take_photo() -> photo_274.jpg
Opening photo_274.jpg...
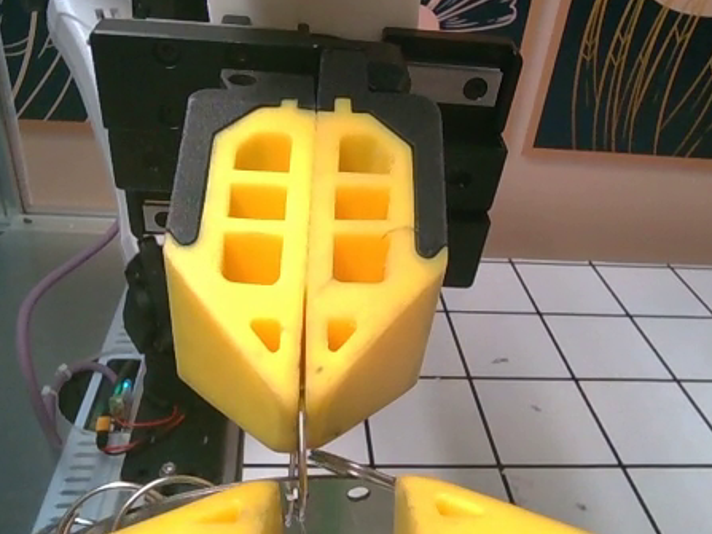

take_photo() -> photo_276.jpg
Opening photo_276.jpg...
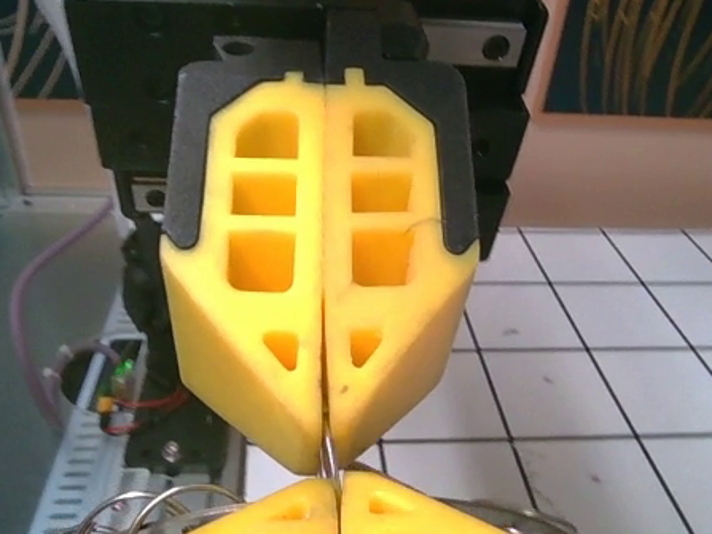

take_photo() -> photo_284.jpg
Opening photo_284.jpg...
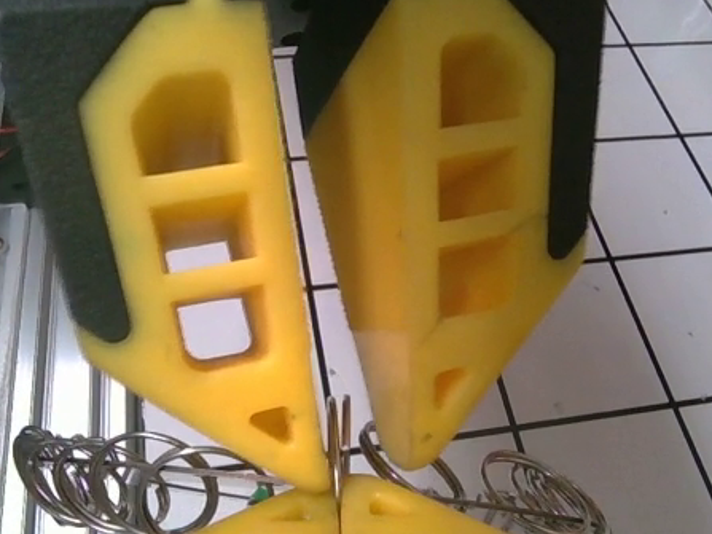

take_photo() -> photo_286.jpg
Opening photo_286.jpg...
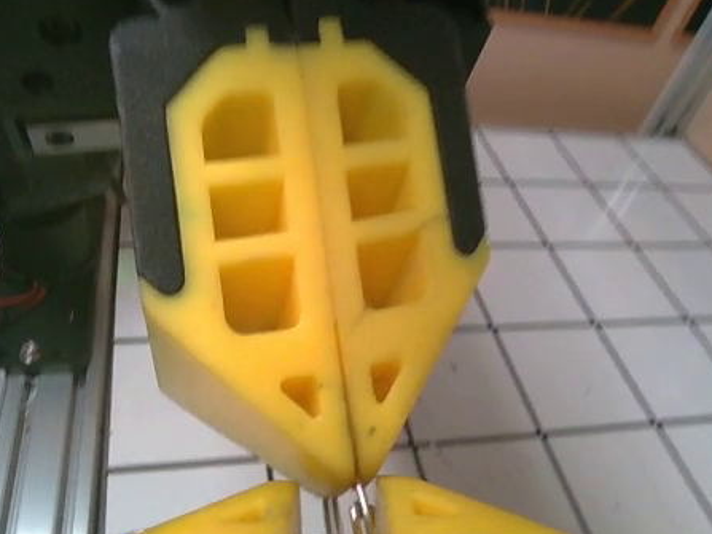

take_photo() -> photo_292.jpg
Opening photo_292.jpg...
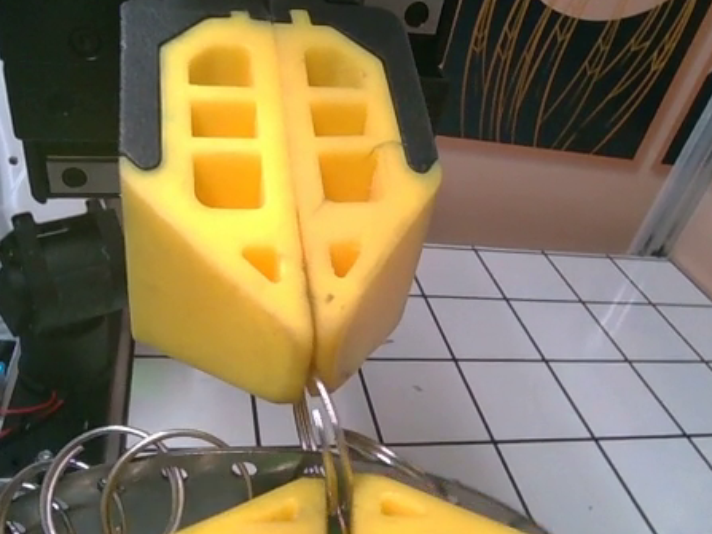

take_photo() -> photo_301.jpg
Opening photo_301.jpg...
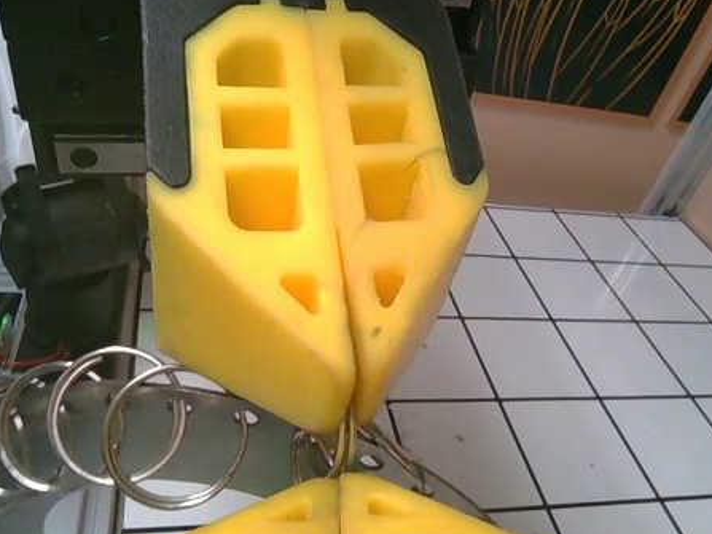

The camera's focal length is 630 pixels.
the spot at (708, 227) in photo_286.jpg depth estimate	0.708 m.
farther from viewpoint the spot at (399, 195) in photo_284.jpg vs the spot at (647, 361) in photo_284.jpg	The spot at (647, 361) in photo_284.jpg.
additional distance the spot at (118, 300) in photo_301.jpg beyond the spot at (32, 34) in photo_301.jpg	0.363 m.
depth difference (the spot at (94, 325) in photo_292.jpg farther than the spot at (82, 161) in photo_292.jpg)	0.287 m.
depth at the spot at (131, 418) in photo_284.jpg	0.320 m.
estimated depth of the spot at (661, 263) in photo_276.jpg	0.700 m.
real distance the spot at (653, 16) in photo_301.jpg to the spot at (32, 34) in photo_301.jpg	0.811 m.
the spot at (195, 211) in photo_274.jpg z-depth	0.112 m.
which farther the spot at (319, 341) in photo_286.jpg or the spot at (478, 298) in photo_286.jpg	The spot at (478, 298) in photo_286.jpg.
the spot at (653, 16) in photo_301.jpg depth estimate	0.764 m.
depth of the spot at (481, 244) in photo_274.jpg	0.178 m.
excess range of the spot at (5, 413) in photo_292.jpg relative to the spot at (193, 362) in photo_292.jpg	0.338 m.
